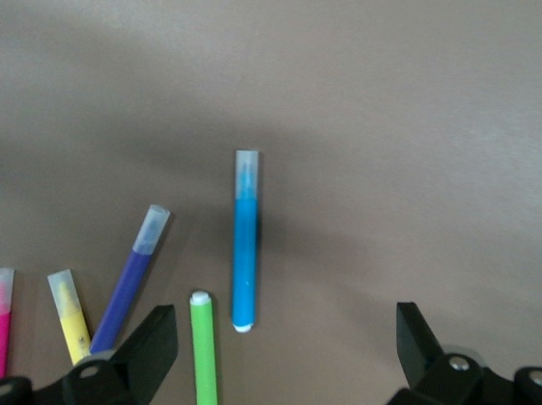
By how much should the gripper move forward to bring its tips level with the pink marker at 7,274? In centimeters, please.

Roughly 13.3 centimeters.

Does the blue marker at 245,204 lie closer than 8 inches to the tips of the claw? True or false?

True.

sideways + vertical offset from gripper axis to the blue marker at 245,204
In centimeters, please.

3.4 centimeters to the left and 2.7 centimeters up.

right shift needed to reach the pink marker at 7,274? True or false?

False.

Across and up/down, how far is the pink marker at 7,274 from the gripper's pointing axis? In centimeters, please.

23.3 centimeters to the left and 3.6 centimeters down.

